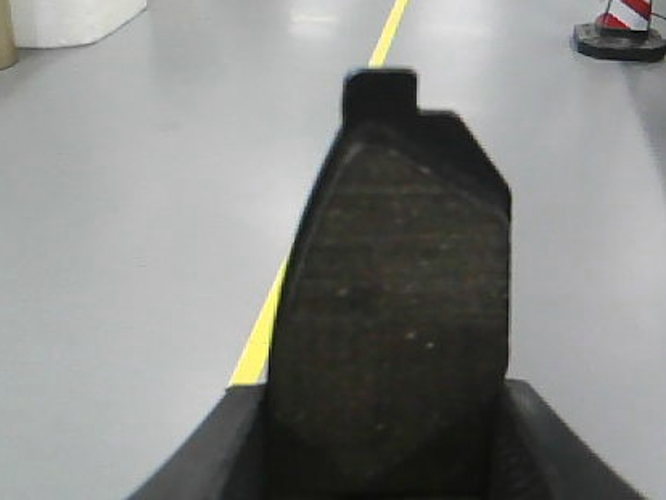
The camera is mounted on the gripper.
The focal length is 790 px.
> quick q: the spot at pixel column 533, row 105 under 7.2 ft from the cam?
No.
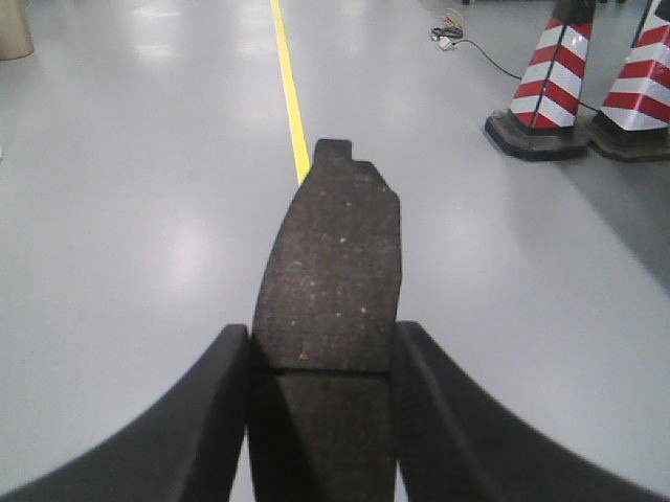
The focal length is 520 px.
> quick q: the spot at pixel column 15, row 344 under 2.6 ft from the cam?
No.
